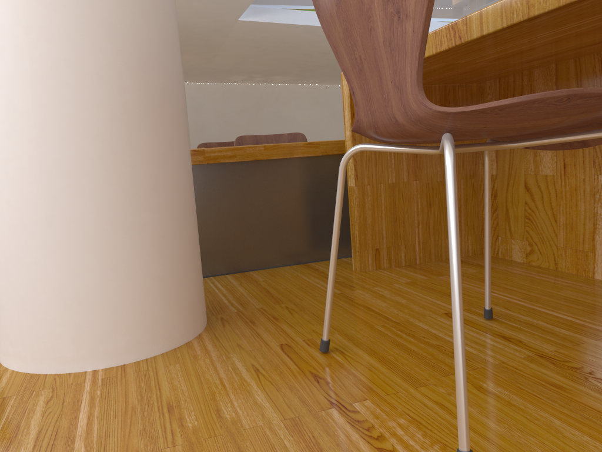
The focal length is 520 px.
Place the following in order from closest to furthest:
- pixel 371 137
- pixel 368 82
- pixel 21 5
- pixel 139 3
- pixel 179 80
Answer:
pixel 368 82, pixel 371 137, pixel 21 5, pixel 139 3, pixel 179 80

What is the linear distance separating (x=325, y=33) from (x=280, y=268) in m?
1.01

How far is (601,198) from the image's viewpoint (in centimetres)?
128

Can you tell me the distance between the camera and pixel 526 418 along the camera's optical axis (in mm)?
672

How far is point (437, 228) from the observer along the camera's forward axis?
5.46 feet

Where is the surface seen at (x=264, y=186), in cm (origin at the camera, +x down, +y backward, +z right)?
(-13, -172, -12)

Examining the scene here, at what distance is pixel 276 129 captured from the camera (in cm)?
1292

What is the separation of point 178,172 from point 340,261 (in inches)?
33.8

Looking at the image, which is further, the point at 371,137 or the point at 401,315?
the point at 401,315

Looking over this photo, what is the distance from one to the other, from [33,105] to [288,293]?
77 centimetres

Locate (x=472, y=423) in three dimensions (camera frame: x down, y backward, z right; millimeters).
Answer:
(254, -671, 220)

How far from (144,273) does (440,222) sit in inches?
39.9

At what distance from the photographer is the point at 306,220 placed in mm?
1781

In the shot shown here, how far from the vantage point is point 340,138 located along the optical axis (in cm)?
1351

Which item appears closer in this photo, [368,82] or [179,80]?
[368,82]

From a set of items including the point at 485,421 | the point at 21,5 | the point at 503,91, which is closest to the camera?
the point at 485,421

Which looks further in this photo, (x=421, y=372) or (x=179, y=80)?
(x=179, y=80)

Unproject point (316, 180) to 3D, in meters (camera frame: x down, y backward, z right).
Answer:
(-0.16, -1.78, 0.05)

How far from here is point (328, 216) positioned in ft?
5.93

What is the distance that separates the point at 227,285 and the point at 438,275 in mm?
613

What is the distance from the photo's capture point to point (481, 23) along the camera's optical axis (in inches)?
37.7

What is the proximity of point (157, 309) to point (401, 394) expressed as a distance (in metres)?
0.49

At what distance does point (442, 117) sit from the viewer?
619 mm
